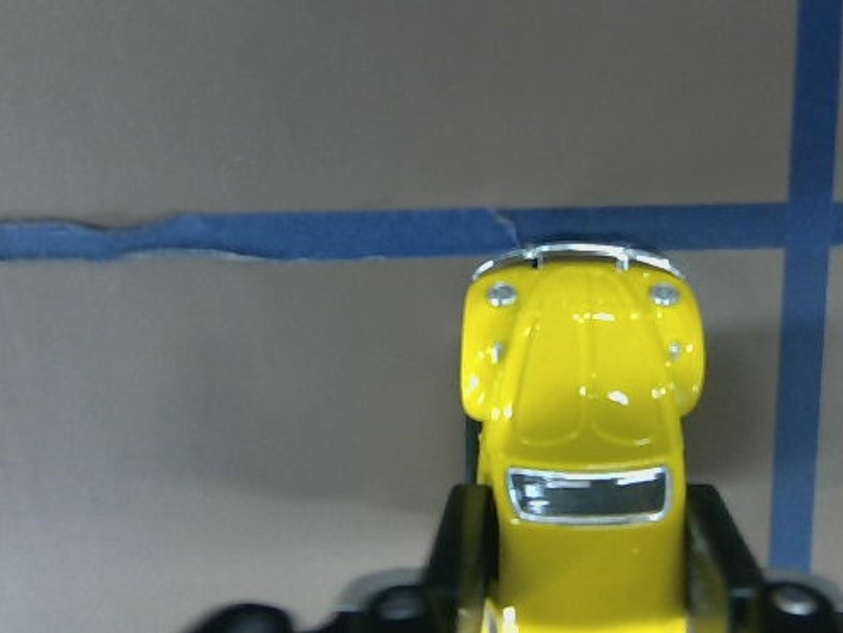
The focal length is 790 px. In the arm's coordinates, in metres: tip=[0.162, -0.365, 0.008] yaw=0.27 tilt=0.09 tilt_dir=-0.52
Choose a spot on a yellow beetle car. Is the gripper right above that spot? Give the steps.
Yellow beetle car: at (584, 331)
Going straight down, the gripper lands at: (579, 531)
Offset right in the image ≈ 0.000 m
Offset up in the image ≈ 0.044 m
Image right, in the arm's axes = (cos(yaw), sin(yaw)) = (cos(0.27), sin(0.27)) = (0.964, 0.267)
Image up, in the arm's axes = (-sin(yaw), cos(yaw)) = (-0.267, 0.964)
Move = offset right * image right + offset up * image up = 0.000 * (0.964, 0.267) + 0.044 * (-0.267, 0.964) = (-0.012, 0.042) m
New position = tip + move = (0.162, -0.365) + (-0.012, 0.042) = (0.150, -0.323) m
Distance to move = sqrt((-0.012)^2 + 0.042^2) = 0.044 m
Lined up (within 0.02 m)? 0.044 >= 0.02, so no
